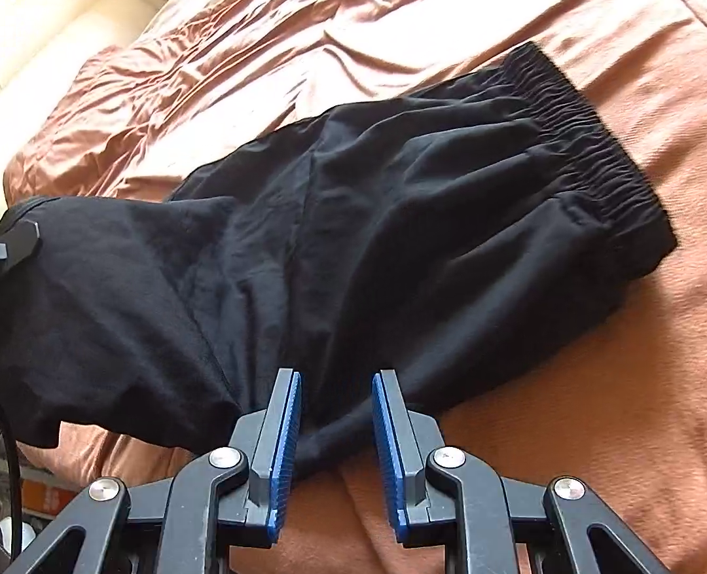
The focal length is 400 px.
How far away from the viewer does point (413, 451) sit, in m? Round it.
The camera is 0.08 m from point (413, 451).

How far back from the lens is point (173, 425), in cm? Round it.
Maybe 15 cm.

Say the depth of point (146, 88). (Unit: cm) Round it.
That's 69 cm.

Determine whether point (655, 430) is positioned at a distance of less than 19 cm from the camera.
Yes.

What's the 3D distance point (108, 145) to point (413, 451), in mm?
I'd say 719 mm.

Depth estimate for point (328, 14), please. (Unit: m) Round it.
Depth: 0.45 m.

